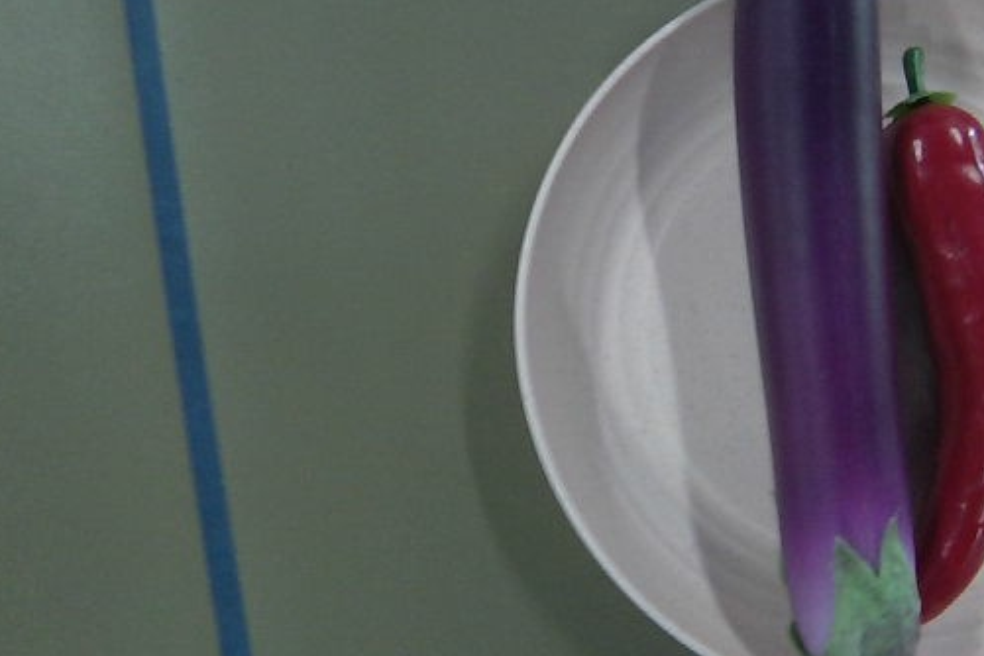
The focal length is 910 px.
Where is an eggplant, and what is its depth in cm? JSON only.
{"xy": [804, 44], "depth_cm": 24.9}
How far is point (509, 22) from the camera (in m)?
0.295
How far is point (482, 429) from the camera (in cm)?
28.8
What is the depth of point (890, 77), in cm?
28.6
